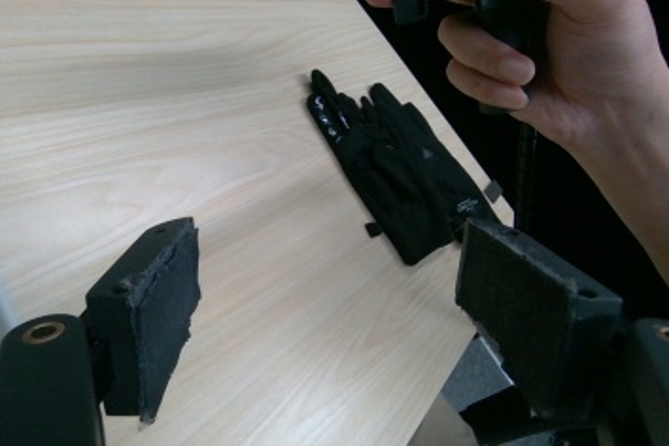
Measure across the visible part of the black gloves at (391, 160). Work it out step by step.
Real span: about 18.8 cm
Edges: (341, 93), (452, 241)
Span in pixels = sqrt((452 - 341)^2 + (241 - 93)^2) = 185 px
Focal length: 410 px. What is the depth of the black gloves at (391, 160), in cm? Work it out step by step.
Distance = focal length * real span / span in pixels = 410 * 18.8 / 185 = 41.7 cm
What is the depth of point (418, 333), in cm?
34.5
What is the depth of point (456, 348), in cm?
36.2
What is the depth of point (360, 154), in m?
0.40
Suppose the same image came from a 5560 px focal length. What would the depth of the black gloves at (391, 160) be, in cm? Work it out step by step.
Distance = focal length * real span / span in pixels = 5560 * 18.8 / 185 = 565.0 cm
